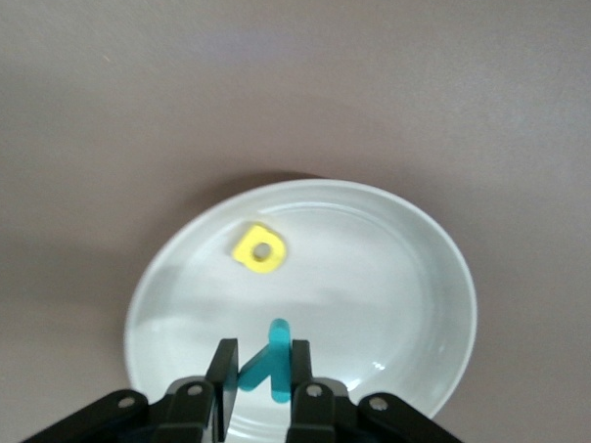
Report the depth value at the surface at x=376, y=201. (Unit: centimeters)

19.5 centimeters

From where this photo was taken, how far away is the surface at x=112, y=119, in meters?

0.186 meters

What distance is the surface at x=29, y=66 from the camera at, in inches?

6.9 inches

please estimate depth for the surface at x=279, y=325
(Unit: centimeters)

15.0 centimeters

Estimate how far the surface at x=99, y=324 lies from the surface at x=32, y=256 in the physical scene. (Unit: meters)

0.052 meters

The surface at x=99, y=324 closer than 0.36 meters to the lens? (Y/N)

Y

